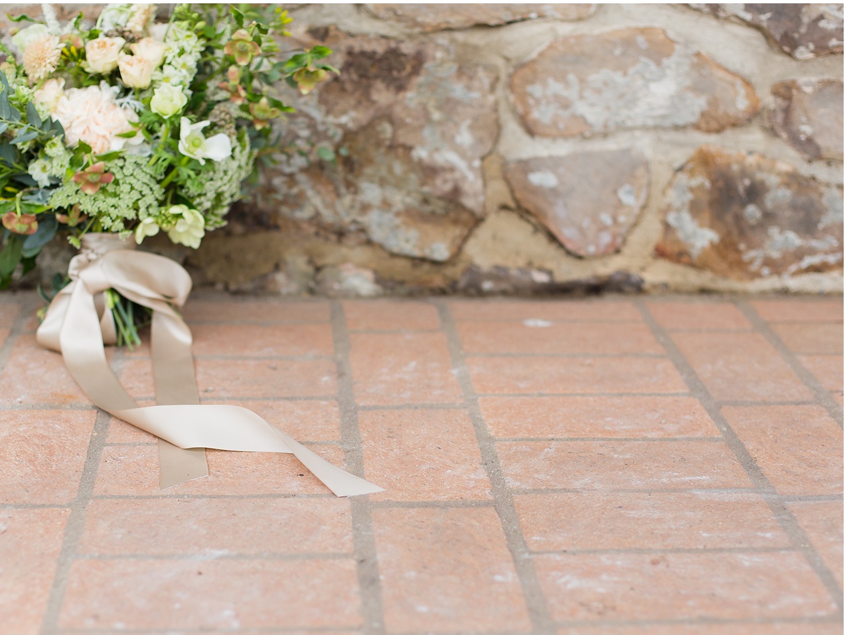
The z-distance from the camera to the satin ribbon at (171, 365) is 133.7 cm.
